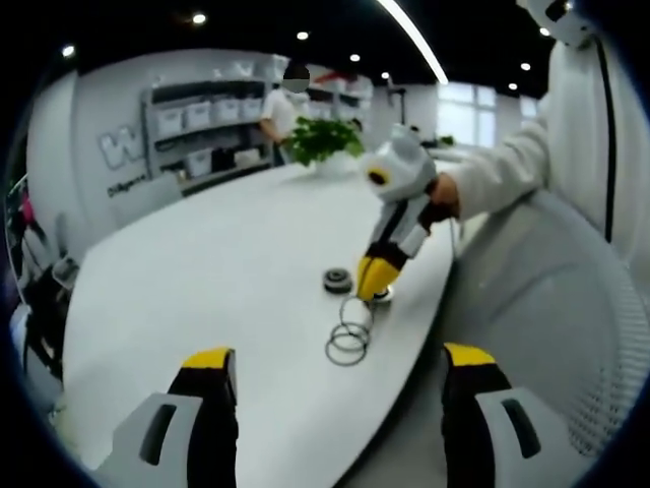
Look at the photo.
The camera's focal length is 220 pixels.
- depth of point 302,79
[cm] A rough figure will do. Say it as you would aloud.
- one hundred thirty-seven centimetres
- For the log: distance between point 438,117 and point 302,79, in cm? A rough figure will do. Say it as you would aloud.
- four hundred five centimetres
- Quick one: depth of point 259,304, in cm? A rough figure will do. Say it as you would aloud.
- twenty-nine centimetres
